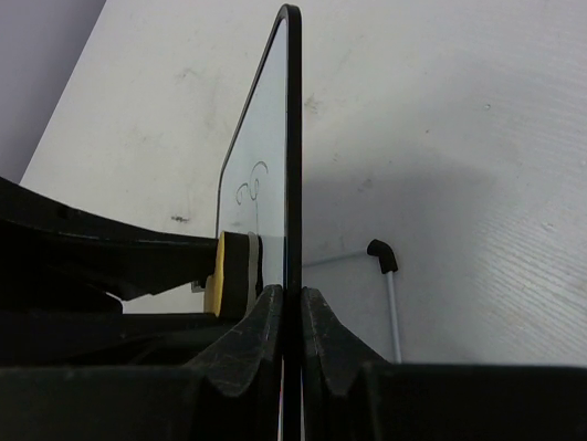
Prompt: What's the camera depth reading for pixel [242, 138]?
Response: 25.2 centimetres

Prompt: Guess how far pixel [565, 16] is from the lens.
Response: 25.7 centimetres

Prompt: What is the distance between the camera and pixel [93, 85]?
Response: 61.8 centimetres

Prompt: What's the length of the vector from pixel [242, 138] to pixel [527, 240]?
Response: 16.9 centimetres

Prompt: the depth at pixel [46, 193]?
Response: 62.3 centimetres

